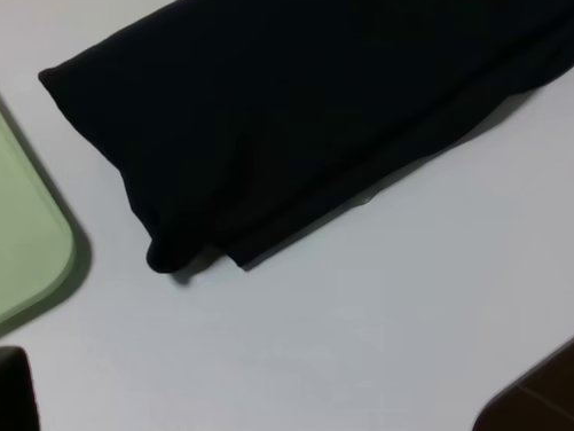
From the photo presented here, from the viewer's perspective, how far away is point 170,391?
0.369 m

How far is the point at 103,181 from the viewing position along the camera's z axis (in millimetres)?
439

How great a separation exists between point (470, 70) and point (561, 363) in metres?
0.194

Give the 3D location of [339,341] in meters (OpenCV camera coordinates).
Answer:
(0.029, 0.068, 0.379)

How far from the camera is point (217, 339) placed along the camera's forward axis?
1.253 ft

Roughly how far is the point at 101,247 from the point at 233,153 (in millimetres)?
99

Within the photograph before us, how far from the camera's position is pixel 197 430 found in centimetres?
35.8

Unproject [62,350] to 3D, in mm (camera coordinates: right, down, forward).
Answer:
(-123, 74, 384)

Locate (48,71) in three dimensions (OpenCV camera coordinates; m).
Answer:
(-0.155, -0.094, 0.457)

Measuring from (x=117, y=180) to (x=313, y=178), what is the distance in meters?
0.123

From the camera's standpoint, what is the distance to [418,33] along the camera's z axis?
0.464 m

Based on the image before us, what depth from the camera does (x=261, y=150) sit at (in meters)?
0.440

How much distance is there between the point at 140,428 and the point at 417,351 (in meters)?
0.150

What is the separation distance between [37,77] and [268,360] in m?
0.263

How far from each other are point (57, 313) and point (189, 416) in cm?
9.8

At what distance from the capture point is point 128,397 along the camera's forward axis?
369mm

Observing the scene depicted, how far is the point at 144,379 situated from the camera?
0.373 meters

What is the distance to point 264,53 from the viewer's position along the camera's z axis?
0.470 m
